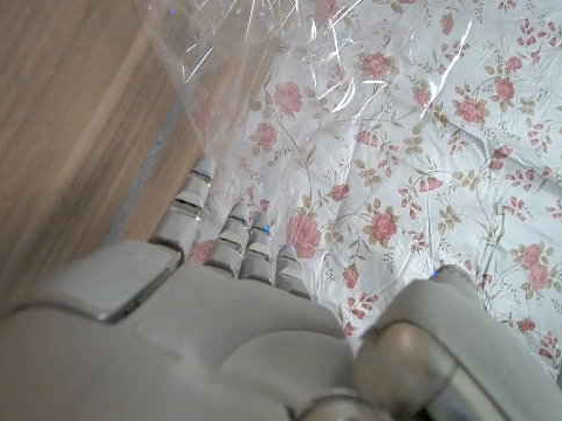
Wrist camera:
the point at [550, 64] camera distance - 639 mm
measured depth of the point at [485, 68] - 625 mm
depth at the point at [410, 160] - 600 mm
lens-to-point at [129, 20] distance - 158 mm
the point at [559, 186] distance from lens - 621 mm
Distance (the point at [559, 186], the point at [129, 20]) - 889 mm
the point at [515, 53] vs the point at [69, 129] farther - The point at [515, 53]
